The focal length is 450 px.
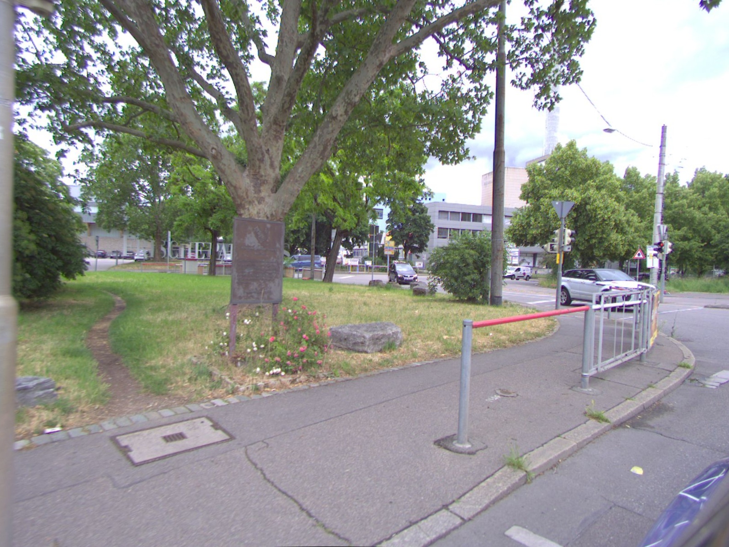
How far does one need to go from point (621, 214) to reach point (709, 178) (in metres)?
32.2

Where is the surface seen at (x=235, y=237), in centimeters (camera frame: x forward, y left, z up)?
(527, 153, 41)

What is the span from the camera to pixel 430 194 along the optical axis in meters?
30.0

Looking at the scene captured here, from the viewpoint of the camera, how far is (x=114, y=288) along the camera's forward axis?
17.6m

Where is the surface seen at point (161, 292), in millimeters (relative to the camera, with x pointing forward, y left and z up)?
(17481, 8122, -718)

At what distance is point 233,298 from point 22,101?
12.4 feet

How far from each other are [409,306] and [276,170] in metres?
6.12

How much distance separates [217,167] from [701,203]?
255 feet

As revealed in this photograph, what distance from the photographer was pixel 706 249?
6049cm

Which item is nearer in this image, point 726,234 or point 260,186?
point 260,186

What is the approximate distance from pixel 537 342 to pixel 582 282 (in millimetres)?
13215

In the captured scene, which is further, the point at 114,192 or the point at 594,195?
the point at 114,192

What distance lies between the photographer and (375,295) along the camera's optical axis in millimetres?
18537

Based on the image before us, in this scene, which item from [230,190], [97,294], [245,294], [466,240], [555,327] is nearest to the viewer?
[245,294]

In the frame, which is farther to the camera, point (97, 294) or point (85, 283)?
point (85, 283)

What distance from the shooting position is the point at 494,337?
8.20 m

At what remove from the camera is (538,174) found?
45.7m

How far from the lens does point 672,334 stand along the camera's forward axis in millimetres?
10920

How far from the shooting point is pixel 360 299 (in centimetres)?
1575

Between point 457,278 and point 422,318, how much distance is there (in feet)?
24.6

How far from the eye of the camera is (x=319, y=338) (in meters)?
7.46

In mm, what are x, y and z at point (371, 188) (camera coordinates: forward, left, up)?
(25727, -348, 4609)

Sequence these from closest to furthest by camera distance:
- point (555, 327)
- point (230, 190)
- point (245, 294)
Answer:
point (245, 294)
point (230, 190)
point (555, 327)
